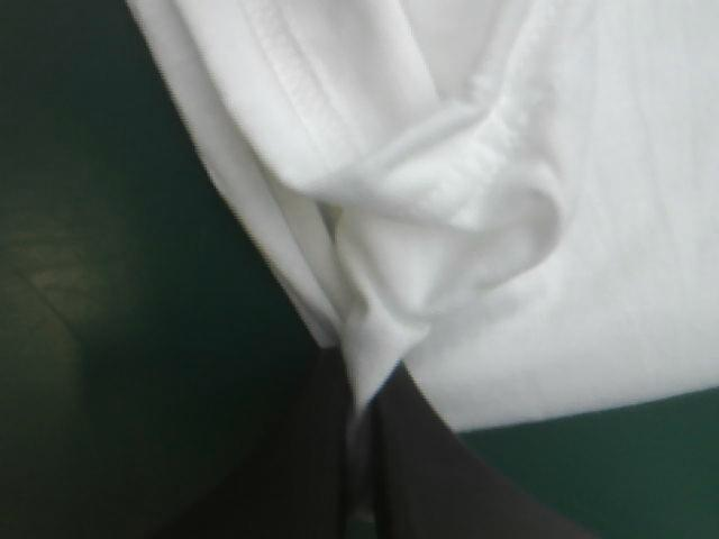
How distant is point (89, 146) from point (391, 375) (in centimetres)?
7.5

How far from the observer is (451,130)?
116 mm

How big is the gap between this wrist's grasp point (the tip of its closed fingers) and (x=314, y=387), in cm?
2.5

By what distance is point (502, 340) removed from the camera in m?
0.12

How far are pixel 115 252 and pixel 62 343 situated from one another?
0.89 inches

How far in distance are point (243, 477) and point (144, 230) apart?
6.2 centimetres

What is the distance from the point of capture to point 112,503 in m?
0.12

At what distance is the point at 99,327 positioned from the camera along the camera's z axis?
0.12 meters

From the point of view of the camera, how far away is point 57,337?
11.8 cm

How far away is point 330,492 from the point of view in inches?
2.68

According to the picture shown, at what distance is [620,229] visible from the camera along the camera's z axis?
0.415 ft

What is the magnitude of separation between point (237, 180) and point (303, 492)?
0.06 m

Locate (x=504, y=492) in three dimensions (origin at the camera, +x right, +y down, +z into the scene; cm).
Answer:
(1.8, 3.0, 6.7)

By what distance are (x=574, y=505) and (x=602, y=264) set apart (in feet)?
0.19

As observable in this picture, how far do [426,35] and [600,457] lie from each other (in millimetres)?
105

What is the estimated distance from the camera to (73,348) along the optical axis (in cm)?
11.8

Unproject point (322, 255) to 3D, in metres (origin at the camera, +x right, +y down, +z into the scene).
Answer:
(-0.007, 0.003, 0.116)

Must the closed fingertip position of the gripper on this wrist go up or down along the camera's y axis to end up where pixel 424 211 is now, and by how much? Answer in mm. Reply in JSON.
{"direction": "up", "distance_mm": 38}

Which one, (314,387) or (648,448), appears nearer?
(314,387)

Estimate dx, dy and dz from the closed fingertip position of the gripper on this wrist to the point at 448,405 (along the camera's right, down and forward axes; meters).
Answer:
(0.019, 0.005, 0.005)

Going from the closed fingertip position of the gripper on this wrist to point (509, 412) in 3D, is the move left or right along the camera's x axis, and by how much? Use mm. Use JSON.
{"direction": "right", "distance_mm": 34}

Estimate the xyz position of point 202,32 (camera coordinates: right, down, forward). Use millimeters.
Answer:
(-28, -39, 104)

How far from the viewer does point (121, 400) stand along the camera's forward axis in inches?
4.76
